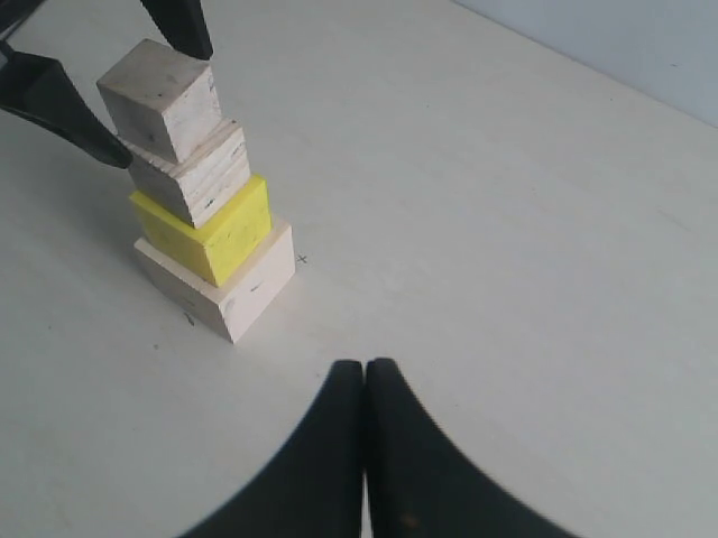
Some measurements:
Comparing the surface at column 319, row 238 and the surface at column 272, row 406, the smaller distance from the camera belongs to the surface at column 272, row 406.
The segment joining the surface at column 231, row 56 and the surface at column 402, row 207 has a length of 265 mm.
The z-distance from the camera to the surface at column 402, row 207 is 525 mm.
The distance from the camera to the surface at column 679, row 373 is 456 mm.
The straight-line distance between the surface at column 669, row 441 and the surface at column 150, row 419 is 394 mm.
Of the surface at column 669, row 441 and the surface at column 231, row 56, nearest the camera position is the surface at column 669, row 441.
